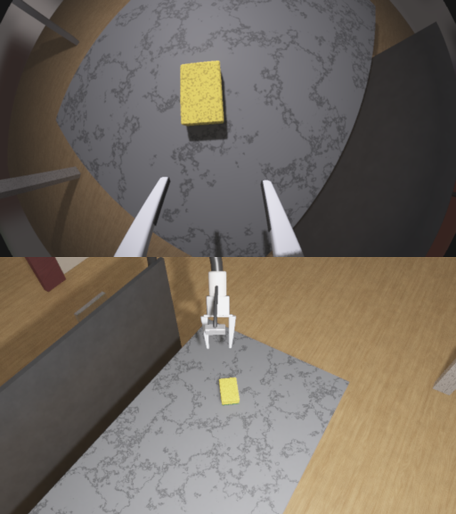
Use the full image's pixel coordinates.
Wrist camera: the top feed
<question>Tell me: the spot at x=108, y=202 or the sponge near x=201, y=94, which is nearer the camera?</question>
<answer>sponge near x=201, y=94</answer>
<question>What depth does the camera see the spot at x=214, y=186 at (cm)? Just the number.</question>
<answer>25.8</answer>
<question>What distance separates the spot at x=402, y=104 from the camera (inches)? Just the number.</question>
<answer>11.2</answer>
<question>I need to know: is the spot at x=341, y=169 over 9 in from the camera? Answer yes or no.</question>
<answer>Yes.</answer>
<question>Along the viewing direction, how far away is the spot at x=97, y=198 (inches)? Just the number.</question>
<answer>38.0</answer>
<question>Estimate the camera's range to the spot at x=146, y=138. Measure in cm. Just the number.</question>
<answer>26.0</answer>
